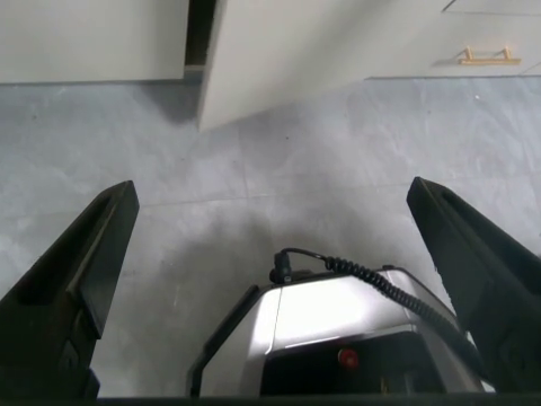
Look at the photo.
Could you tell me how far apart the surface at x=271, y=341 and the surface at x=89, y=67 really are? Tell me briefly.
About 0.536 m apart.
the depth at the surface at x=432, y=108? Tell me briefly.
About 0.988 m.
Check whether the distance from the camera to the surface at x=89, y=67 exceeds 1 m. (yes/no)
No
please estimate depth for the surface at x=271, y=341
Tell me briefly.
0.537 m or so.
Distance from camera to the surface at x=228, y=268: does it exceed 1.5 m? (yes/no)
No
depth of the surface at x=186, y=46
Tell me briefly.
0.620 m.
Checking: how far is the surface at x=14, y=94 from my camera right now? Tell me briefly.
0.706 m, roughly.
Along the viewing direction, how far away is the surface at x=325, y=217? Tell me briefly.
Close to 0.860 m.
